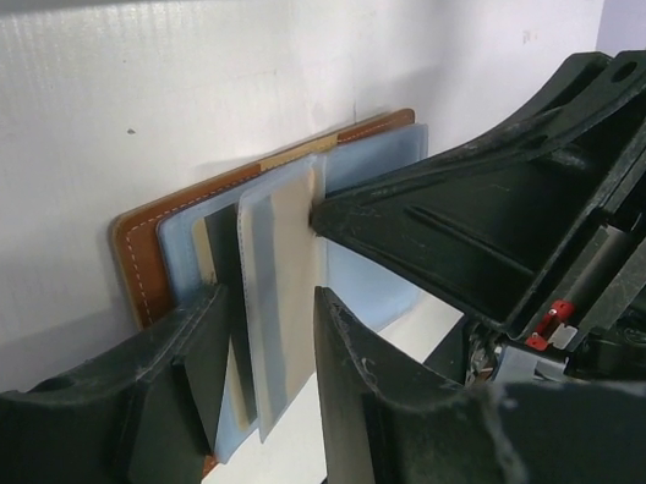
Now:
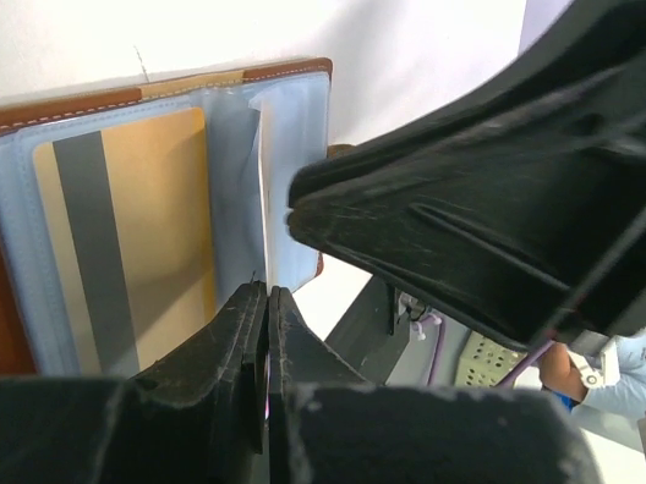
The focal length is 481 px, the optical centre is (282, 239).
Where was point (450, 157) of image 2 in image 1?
moved
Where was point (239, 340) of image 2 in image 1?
on the gripper
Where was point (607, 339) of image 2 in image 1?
moved
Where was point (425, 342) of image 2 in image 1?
hidden
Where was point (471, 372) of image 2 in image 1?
hidden
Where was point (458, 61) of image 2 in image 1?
hidden
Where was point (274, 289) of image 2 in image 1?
on the gripper
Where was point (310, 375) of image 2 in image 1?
on the gripper
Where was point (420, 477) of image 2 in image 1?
on the gripper
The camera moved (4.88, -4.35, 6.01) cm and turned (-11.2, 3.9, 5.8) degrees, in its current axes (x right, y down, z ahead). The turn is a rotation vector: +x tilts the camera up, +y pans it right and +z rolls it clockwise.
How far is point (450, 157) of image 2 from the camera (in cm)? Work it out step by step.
In image 1: it moved, so can't triangulate
Depth by eye ≈ 12.9 cm
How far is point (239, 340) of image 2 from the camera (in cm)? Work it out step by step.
In image 1: it moves with the camera, so can't triangulate
Depth by eye ≈ 9.6 cm
